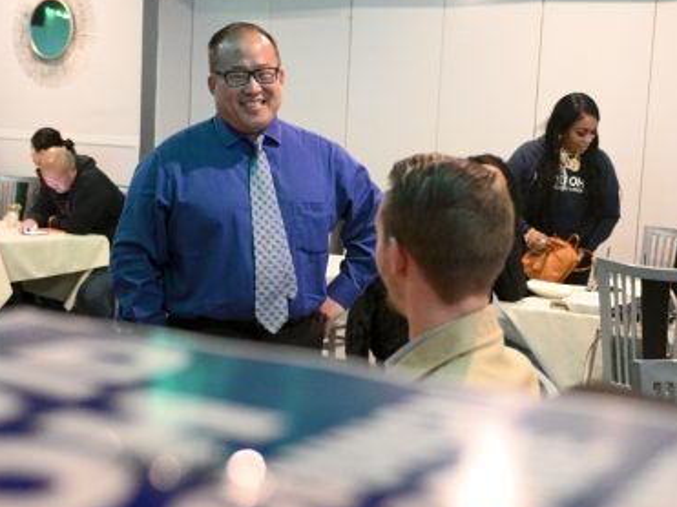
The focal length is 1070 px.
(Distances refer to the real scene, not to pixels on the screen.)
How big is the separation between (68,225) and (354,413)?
5446 millimetres

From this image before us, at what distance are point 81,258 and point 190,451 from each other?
5.06 metres

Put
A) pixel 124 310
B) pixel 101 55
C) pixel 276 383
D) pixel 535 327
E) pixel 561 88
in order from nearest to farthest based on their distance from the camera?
pixel 276 383, pixel 124 310, pixel 535 327, pixel 561 88, pixel 101 55

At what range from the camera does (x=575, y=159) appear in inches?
197

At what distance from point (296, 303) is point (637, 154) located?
381 centimetres

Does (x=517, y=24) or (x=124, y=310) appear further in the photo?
(x=517, y=24)

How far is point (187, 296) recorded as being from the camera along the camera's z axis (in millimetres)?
2614

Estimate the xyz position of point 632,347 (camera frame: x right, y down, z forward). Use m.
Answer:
(0.95, 0.31, 3.48)

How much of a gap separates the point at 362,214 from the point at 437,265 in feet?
3.87

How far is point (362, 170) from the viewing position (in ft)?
9.49

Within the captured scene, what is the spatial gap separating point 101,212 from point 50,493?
5426 mm

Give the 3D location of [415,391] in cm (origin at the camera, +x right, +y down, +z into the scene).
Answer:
(4, 7, 55)

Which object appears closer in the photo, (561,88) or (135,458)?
(135,458)

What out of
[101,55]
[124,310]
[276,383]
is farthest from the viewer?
[101,55]

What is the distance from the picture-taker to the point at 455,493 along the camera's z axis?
1.38 ft

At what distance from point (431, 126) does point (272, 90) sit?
4.06m

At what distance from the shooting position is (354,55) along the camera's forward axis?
22.3 ft

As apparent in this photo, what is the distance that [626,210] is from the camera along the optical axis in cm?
604

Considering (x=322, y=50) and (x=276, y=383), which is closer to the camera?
(x=276, y=383)

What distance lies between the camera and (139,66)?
7335mm

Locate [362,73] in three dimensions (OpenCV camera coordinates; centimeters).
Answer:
(15, -113, 681)

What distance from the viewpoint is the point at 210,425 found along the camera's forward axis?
49 cm

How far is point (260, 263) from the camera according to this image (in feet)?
8.51
